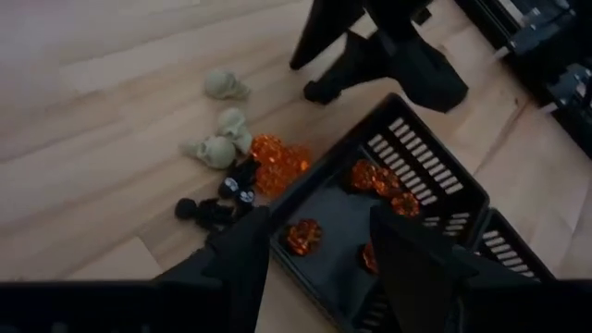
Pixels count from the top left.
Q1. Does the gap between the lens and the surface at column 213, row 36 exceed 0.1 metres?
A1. Yes

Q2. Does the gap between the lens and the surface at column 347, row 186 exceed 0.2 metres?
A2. Yes

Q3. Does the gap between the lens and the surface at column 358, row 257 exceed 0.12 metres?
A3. Yes

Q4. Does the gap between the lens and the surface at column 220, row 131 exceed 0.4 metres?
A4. No

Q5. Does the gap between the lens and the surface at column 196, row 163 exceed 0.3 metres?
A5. No

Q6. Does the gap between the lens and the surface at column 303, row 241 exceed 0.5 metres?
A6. No

